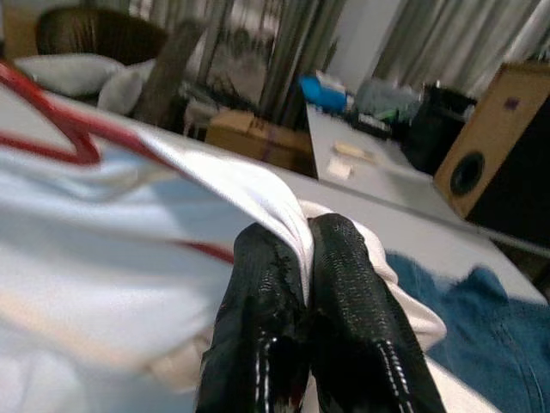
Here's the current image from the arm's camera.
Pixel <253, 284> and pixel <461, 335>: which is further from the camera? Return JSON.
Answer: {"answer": "pixel <461, 335>"}
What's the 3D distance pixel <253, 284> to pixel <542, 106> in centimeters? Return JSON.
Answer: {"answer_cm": 81.9}
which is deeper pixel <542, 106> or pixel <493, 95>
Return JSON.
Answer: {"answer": "pixel <493, 95>"}
